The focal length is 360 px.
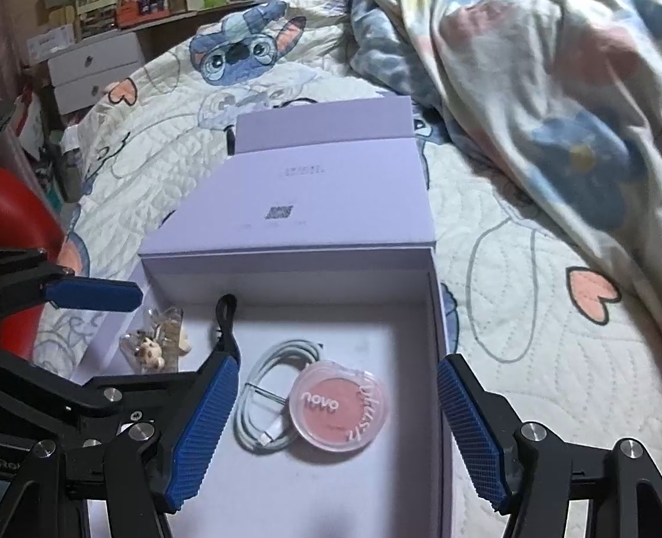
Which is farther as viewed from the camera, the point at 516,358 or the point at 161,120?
the point at 161,120

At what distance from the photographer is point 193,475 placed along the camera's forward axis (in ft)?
0.242

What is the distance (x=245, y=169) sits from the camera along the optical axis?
0.373 m

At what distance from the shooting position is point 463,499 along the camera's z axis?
0.160 m

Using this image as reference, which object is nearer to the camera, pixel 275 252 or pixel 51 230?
pixel 275 252

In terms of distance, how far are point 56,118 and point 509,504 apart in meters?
1.774

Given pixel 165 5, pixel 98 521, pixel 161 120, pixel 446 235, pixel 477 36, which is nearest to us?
pixel 98 521

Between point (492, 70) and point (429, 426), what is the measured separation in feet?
1.303

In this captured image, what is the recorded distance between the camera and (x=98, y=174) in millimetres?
414

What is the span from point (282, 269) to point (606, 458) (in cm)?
21.7

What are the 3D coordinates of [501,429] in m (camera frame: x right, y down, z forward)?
(0.041, 0.039, 0.076)

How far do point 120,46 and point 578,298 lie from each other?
60.44 inches

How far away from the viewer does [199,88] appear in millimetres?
586

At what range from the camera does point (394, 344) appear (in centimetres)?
23.4

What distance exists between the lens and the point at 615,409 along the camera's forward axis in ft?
0.562

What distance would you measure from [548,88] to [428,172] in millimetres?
176

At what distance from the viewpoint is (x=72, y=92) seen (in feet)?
3.430

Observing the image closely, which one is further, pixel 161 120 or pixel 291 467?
pixel 161 120

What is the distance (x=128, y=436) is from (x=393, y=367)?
0.582ft

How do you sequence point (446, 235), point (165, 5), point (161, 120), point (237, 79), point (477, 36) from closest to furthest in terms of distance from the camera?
point (446, 235) → point (477, 36) → point (161, 120) → point (237, 79) → point (165, 5)

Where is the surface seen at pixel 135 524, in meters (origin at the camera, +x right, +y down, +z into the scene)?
(-0.036, 0.047, 0.047)

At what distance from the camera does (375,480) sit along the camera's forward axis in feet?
0.569

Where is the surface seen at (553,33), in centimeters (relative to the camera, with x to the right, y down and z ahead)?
(25.5, -27.0, 29.3)
